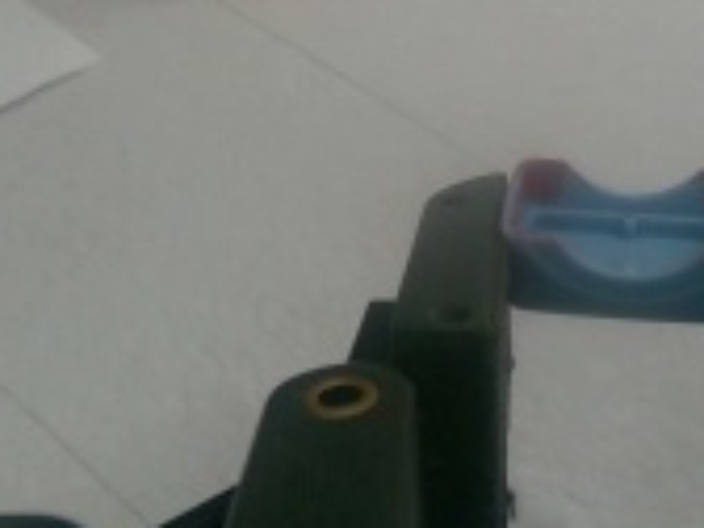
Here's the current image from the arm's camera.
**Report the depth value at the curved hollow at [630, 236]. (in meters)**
I'd say 0.079 meters.

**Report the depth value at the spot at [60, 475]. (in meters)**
I'd say 0.149 meters.

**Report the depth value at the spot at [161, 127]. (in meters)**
I'd say 0.196 meters.

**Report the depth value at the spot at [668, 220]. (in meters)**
I'd say 0.079 meters.

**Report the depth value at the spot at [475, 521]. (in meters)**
I'd say 0.071 meters.

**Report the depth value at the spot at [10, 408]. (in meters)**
I'd say 0.156 meters.

